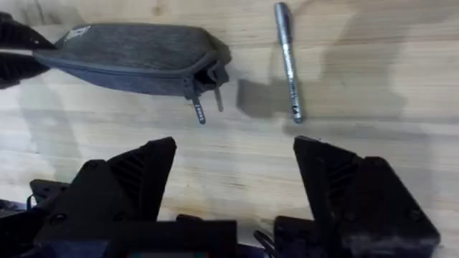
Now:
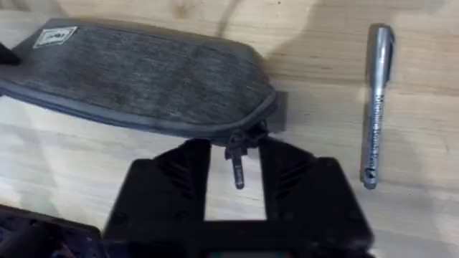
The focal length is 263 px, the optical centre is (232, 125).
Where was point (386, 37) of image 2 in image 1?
[281, 10]
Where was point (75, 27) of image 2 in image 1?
[89, 26]
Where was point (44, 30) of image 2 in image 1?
[70, 31]
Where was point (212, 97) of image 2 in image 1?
[170, 54]
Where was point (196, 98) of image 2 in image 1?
[159, 55]
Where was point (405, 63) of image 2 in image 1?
[301, 26]
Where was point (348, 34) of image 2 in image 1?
[262, 12]
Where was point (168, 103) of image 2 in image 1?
[143, 59]
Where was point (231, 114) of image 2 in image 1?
[181, 63]
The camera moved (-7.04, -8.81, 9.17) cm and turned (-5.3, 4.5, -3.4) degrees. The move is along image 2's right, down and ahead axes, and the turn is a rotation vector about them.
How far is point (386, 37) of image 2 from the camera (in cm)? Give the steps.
In image 1: (281, 10)
Lens distortion: small
With the camera's turn undone = (281, 10) rotated by (5.3, -4.5, 3.4) degrees = (269, -16)
Disparity in x = 269 - 386 = -117 px
Pixels from centre = 269 - 232 = 37 px
Depth = (focal length · move right - pixels from centre · move ahead) / disparity = (263 · (-7.04) - 37 · 9.17) / (-117) = (-1851.52 - 339.29) / (-117) = -2190.81 / (-117) = 18.7 cm
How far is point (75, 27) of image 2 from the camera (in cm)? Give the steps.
In image 1: (89, 26)
Lens distortion: small
With the camera's turn undone = (89, 26) rotated by (5.3, -4.5, 3.4) degrees = (61, -18)
Disparity in y = -18 - 27 = -45 px
Pixels from centre = -18 - 125 = -143 px
Depth = (focal length · move down - pixels from centre · move ahead) / disparity = (263 · (-8.81) - (-143) · 9.17) / (-45) = (-2317.03 - (-1311.31)) / (-45) = -1005.72 / (-45) = 22.3 cm
